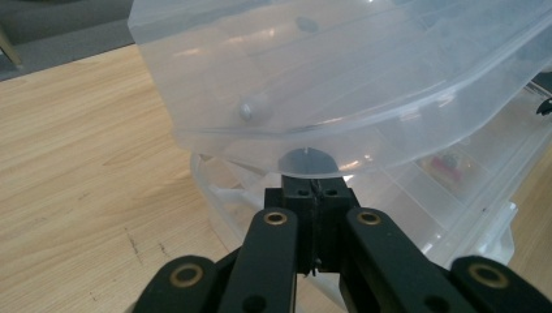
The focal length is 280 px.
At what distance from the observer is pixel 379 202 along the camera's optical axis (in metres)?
0.321

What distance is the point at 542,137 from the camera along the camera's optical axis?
39.7 cm

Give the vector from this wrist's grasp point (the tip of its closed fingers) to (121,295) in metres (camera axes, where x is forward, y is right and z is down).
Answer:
(0.124, -0.141, 0.111)

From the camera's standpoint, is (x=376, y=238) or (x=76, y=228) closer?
(x=376, y=238)

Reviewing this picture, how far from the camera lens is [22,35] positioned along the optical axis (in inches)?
48.45

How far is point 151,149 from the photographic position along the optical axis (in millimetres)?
321

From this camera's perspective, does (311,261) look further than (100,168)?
No

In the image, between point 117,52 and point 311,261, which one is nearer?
point 311,261

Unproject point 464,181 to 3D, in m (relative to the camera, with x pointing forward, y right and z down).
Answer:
(0.354, 0.239, 0.033)

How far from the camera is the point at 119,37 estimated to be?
1.313 meters

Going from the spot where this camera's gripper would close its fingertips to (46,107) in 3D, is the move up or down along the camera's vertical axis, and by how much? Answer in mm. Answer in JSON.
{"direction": "up", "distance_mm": 64}

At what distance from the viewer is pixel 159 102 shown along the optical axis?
0.362 metres

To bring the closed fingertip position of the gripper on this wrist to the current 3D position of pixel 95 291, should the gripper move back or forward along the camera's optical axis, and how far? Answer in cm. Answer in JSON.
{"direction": "forward", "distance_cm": 12.3}

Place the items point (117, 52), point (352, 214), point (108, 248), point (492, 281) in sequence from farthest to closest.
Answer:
point (117, 52) > point (108, 248) > point (352, 214) > point (492, 281)

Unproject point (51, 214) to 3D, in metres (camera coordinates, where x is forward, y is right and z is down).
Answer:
(0.265, -0.212, 0.056)

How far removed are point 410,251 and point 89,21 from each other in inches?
67.73

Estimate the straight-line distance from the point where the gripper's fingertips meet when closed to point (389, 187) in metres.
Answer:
0.258

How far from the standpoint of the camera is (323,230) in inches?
3.22

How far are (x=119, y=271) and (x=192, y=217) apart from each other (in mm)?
77

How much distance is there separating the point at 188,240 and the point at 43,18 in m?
1.615

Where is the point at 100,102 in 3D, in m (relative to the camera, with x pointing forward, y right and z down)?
(0.349, -0.217, -0.067)

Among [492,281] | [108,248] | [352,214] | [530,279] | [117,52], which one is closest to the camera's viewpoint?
[492,281]

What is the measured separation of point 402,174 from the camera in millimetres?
348

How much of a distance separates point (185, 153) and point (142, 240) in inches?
4.11

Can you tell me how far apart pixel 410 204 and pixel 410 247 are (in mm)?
297

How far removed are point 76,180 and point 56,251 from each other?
0.071m

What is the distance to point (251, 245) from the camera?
6.4 centimetres
